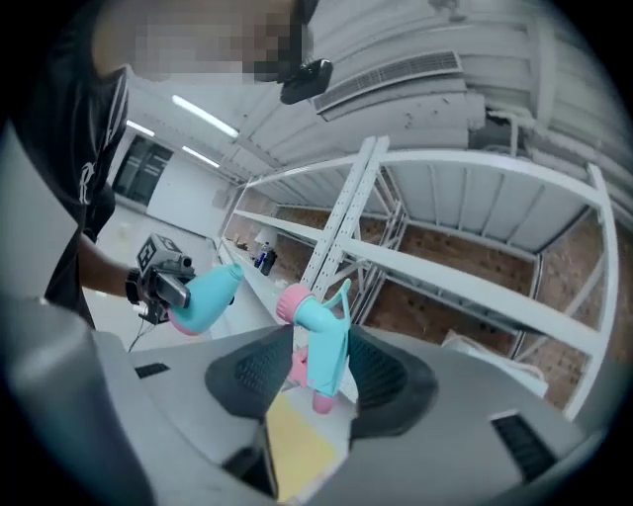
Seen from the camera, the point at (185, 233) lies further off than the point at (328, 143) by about 2.62 m.
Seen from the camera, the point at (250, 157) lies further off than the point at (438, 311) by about 2.45 m.
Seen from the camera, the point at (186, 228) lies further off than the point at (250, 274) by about 3.41 m.
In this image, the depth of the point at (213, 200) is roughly 4.88 m.
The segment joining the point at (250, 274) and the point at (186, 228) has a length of 5.76 m.
